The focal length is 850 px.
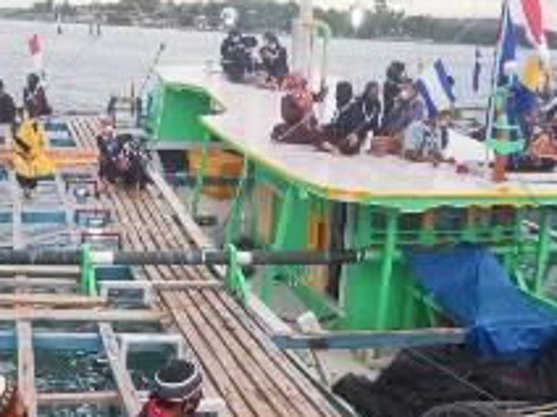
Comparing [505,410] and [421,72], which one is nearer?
[505,410]

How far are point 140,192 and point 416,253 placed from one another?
8082mm

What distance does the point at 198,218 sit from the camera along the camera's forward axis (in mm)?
17299

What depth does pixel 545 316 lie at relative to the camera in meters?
10.0

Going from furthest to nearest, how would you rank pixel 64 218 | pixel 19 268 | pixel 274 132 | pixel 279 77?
pixel 279 77 → pixel 64 218 → pixel 274 132 → pixel 19 268

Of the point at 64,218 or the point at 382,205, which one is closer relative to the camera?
the point at 382,205

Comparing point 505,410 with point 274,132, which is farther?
point 274,132

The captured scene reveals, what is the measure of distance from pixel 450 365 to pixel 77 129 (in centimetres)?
1983

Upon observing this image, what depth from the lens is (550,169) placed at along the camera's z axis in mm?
12247

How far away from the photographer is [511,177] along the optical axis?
11.5m

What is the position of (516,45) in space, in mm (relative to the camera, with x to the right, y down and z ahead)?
(3229, -2191, 12067)

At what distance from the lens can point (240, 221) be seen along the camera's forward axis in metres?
16.5

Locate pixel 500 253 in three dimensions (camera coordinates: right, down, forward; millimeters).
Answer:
(3048, 633, 11875)

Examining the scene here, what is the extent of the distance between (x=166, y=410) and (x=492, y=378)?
17.6 ft

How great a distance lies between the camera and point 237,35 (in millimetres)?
21067

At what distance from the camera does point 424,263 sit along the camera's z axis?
11007 mm

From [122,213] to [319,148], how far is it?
479 cm

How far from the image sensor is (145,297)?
1119cm

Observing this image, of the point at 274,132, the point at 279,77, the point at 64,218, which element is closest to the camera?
the point at 274,132

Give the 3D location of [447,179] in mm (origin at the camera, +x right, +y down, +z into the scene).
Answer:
(2157, -350, 11100)

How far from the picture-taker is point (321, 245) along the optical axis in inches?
477

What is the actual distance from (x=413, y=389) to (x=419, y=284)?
252cm

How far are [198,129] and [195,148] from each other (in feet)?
2.19
